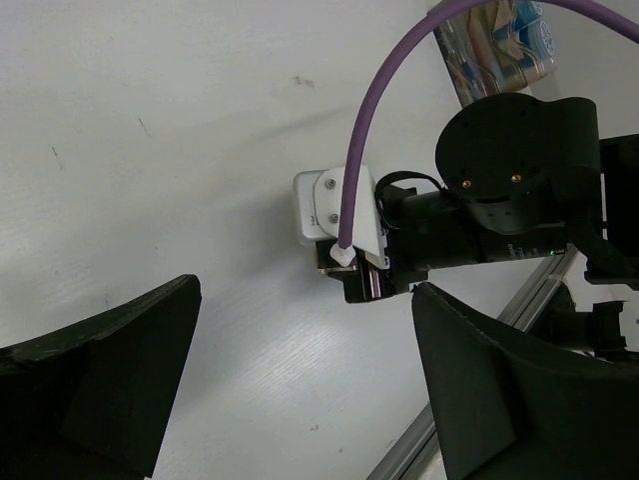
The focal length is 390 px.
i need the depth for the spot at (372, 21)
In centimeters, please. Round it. I'd estimate 48 centimeters.
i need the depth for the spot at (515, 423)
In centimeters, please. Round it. I'd estimate 7 centimeters.
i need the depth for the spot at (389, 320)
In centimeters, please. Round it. I'd estimate 43 centimeters.
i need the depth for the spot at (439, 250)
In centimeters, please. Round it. I'd estimate 27 centimeters.
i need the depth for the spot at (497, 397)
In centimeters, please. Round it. I'd estimate 8 centimeters.
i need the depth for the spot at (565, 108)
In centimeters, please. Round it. I'd estimate 17 centimeters.
